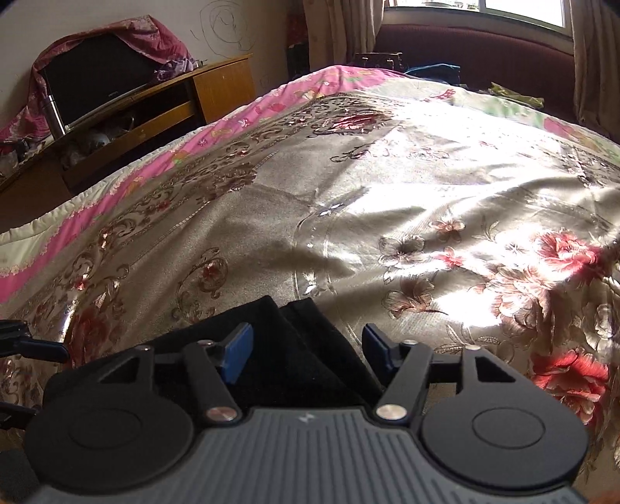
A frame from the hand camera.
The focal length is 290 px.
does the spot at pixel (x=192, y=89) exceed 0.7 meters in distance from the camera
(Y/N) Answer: Y.
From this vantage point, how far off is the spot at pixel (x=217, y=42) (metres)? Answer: 1.428 meters.
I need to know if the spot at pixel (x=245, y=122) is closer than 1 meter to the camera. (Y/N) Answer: Y.
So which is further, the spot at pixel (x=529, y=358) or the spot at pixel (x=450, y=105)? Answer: The spot at pixel (x=450, y=105).
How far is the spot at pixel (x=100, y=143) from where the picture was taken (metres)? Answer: 0.823 meters.
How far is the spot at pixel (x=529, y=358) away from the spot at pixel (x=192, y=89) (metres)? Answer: 1.335 meters.
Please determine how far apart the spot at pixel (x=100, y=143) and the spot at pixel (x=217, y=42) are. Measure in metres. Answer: 1.168 meters.
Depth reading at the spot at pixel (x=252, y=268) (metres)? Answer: 0.273 meters.
